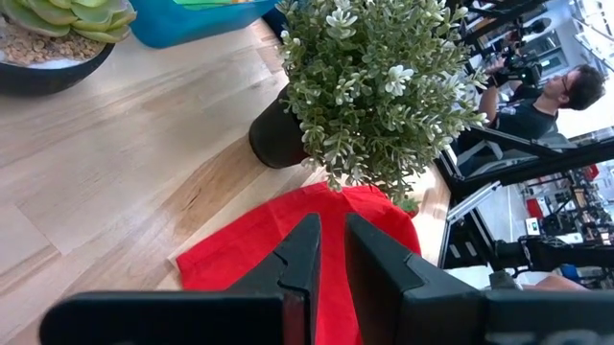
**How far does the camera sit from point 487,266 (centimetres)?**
88.5 centimetres.

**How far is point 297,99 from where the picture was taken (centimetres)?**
23.0 centimetres.

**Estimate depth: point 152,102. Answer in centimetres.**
27.3 centimetres.

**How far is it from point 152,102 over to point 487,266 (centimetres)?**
95.3 centimetres.

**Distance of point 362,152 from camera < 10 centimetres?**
No.

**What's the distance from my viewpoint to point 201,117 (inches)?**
12.1 inches.

